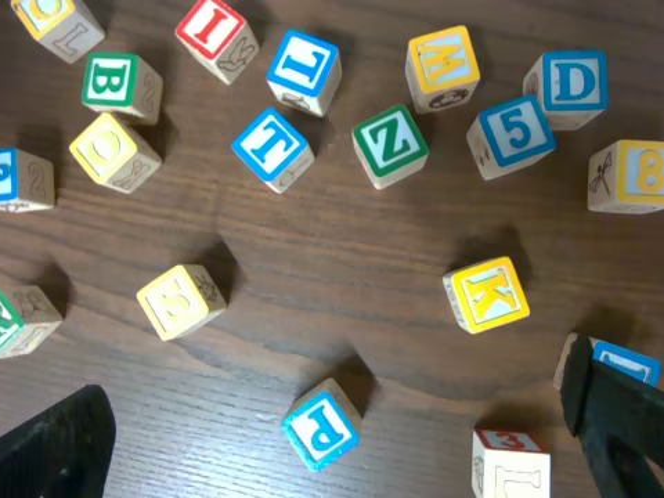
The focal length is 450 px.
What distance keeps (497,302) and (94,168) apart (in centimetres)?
22.0

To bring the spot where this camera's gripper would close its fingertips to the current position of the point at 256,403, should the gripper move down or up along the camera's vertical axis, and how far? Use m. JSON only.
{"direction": "down", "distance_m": 0.053}

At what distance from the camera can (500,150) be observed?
0.22m

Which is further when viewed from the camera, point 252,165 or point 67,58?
point 67,58

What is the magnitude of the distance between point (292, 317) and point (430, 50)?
0.16 metres

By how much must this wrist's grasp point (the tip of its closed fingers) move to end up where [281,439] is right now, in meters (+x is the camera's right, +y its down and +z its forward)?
(-0.027, 0.072, 0.155)

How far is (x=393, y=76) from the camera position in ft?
0.85

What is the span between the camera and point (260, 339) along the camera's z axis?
0.837 ft

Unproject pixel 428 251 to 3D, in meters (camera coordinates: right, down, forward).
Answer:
(0.053, 0.001, 0.250)

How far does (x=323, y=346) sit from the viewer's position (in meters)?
0.25

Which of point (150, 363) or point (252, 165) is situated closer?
point (252, 165)

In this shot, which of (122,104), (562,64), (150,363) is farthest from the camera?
(150,363)

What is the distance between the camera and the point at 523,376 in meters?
0.24

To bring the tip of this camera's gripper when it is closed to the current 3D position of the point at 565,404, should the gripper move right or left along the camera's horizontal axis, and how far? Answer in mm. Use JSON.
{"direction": "right", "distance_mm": 52}

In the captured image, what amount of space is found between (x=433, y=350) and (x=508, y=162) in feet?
0.35

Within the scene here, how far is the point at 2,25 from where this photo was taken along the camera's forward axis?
28.3 cm

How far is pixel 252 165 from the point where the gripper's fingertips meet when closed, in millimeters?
161

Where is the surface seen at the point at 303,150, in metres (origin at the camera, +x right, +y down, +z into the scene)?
(-0.014, -0.051, 0.229)

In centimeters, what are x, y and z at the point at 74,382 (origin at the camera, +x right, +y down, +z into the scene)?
(-15.3, 7.9, 26.4)

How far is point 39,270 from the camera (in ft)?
0.89

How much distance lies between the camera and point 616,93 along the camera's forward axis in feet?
0.81

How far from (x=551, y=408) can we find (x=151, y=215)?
24.9 cm

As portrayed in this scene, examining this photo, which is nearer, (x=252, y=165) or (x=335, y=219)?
(x=252, y=165)

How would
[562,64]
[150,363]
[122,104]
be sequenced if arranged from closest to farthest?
[562,64] → [122,104] → [150,363]

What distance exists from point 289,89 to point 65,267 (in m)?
0.17

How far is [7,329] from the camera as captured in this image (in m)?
0.24

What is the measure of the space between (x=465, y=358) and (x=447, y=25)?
7.44 inches
